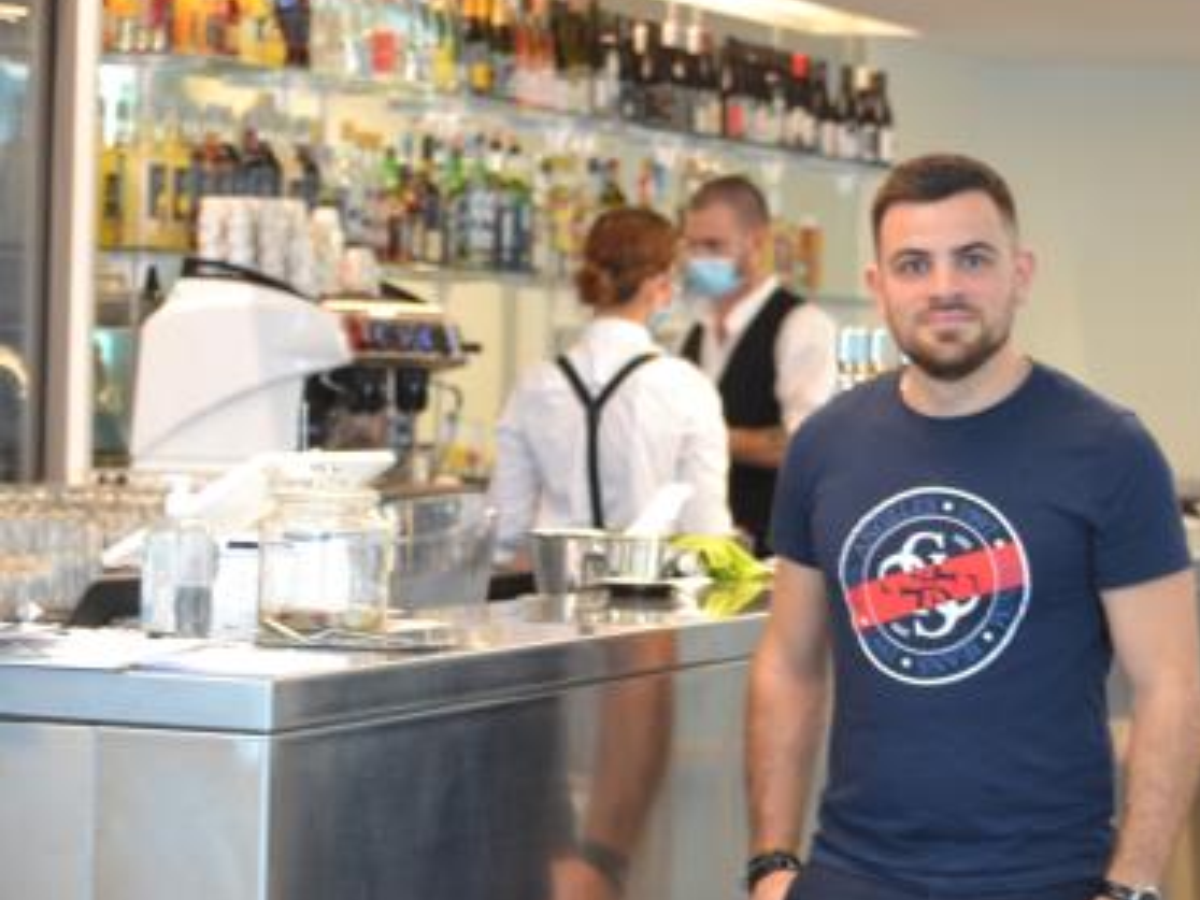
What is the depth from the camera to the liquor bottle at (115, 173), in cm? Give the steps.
Opposite edges: (108, 115), (107, 250)
Physical size across the view: about 31.2 cm
Size in the image = sqrt((108 - 107)^2 + (250 - 115)^2) = 135 px
Focal length: about 3770 px
Distance = focal length * physical size / size in the image = 3770 * 31.2 / 135 = 871.3 cm
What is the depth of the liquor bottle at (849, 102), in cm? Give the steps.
Opposite edges: (852, 64), (852, 157)
Physical size across the view: about 30.1 cm
Size in the image = 157 - 64 = 93 px
Distance = focal length * physical size / size in the image = 3770 * 30.1 / 93 = 1220.2 cm
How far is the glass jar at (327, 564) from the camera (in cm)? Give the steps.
Opposite edges: (327, 492), (327, 636)
Physical size across the view: about 15.0 cm
Size in the image = 636 - 492 = 144 px
Distance = focal length * physical size / size in the image = 3770 * 15.0 / 144 = 392.7 cm
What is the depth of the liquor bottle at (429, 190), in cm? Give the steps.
Opposite edges: (429, 135), (432, 259)
Physical size across the view: about 31.8 cm
Size in the image = sqrt((432 - 429)^2 + (259 - 135)^2) = 124 px
Distance = focal length * physical size / size in the image = 3770 * 31.8 / 124 = 966.8 cm
